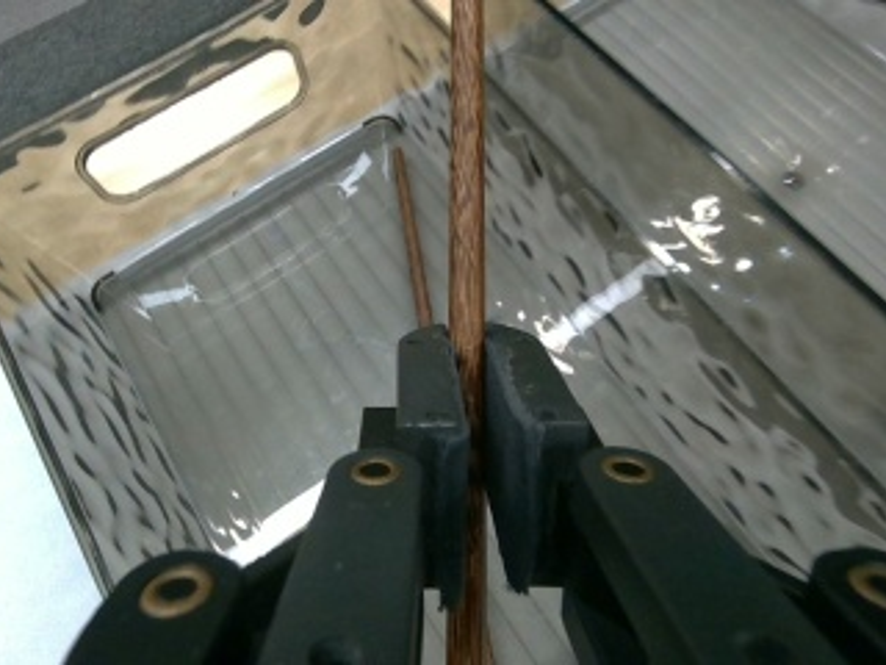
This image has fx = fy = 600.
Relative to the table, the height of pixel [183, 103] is two inches.
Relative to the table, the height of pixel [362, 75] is one inch.
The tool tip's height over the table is four inches.
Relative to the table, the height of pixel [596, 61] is three inches.
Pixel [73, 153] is two inches above the table.
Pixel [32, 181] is two inches above the table.
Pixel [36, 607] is zero inches above the table.
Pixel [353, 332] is zero inches above the table.
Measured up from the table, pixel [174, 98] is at two inches.
